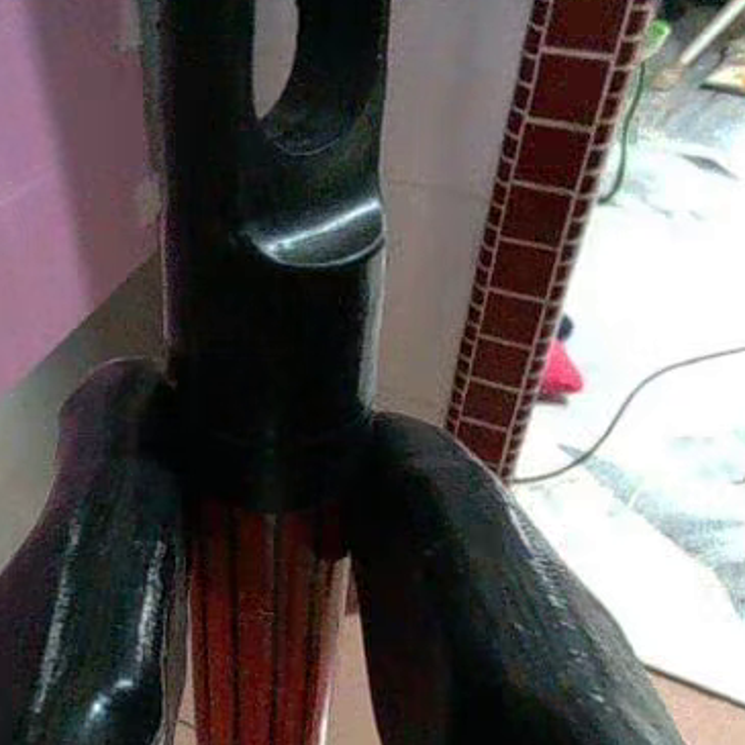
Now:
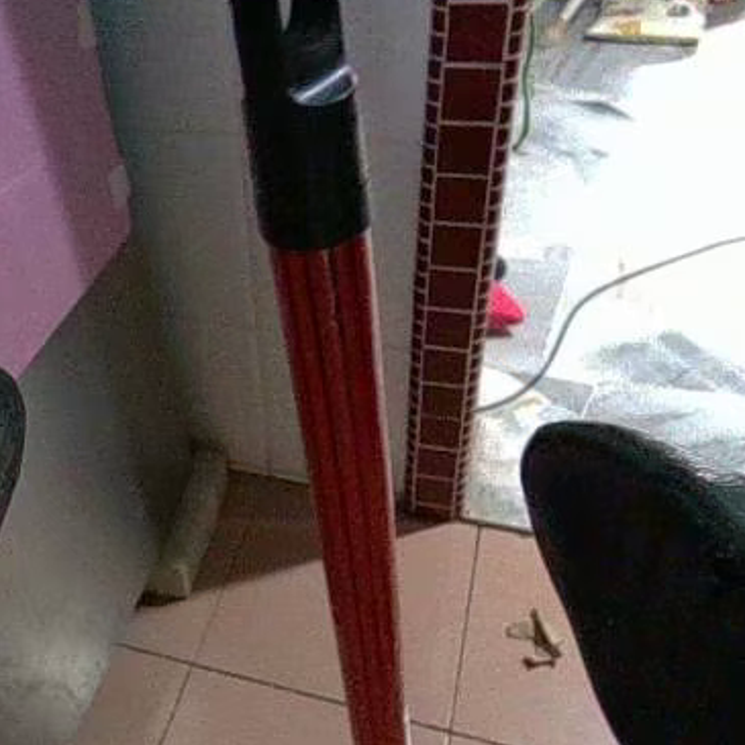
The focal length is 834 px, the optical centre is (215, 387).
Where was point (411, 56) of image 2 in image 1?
[492, 100]
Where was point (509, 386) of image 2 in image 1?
[555, 459]
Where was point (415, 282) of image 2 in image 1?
[461, 349]
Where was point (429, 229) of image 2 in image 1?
[484, 295]
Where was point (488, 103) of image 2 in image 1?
[570, 169]
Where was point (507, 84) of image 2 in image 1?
[595, 150]
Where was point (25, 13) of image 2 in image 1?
[53, 7]
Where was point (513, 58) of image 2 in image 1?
[606, 121]
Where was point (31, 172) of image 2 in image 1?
[38, 183]
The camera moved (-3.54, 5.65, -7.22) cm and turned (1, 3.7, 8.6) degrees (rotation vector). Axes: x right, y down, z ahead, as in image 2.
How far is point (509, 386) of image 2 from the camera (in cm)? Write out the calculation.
Match in image 1: (555, 459)
Lens distortion: small
Corrected for the turn = (555, 459) rotated by (-1, -3.7, -8.6) degrees = (502, 425)
Shift in y = 425 - 386 = 39 px
Pixels from centre = 425 - 387 = 38 px
Depth = (focal length * move down - pixels from centre * move ahead) / shift = (834 * 5.65 - 38 * (-7.22)) / 39 = (4712.1 - (-274.36)) / 39 = 4986.46 / 39 = 127.9 cm
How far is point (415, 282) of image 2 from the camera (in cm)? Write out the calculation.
Match in image 1: (461, 349)
Lens distortion: small
Corrected for the turn = (461, 349) rotated by (-1, -3.7, -8.6) degrees = (396, 332)
Shift in y = 332 - 282 = 50 px
Pixels from centre = 332 - 387 = -55 px
Depth = (focal length * move down - pixels from centre * move ahead) / shift = (834 * 5.65 - (-55) * (-7.22)) / 50 = (4712.1 - 397.1) / 50 = 4315 / 50 = 86.3 cm
